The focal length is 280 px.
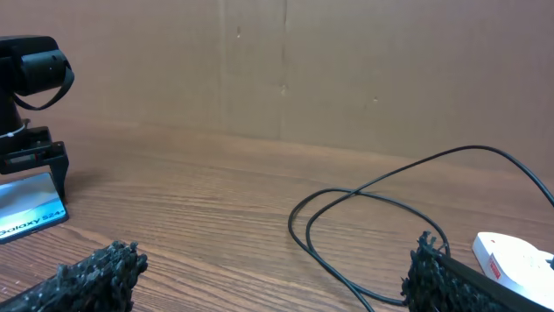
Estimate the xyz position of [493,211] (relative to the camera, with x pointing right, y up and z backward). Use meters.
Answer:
(0.330, -0.085, -0.432)

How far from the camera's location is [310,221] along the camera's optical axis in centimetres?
39.8

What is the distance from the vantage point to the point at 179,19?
613 mm

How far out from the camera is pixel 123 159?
0.556 meters

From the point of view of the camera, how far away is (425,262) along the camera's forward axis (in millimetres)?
87

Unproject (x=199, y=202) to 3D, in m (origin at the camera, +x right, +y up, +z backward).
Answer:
(-0.120, -0.070, -0.435)

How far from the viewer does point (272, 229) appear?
1.265 ft

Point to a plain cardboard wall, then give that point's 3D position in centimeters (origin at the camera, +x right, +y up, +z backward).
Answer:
[348, 68], at (14.2, 17.3, -56.1)

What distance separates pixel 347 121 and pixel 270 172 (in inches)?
8.19

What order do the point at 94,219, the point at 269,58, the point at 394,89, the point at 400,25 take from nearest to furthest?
the point at 94,219, the point at 400,25, the point at 394,89, the point at 269,58

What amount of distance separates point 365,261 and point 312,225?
3.31 inches

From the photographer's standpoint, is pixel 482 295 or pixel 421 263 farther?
pixel 421 263

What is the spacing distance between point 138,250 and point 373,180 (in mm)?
385

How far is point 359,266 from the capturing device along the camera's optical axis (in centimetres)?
33.0

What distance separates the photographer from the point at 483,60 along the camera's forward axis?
49.3cm

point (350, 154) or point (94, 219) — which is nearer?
point (94, 219)

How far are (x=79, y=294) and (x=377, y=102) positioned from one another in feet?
1.903

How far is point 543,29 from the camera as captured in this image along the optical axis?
0.455 m
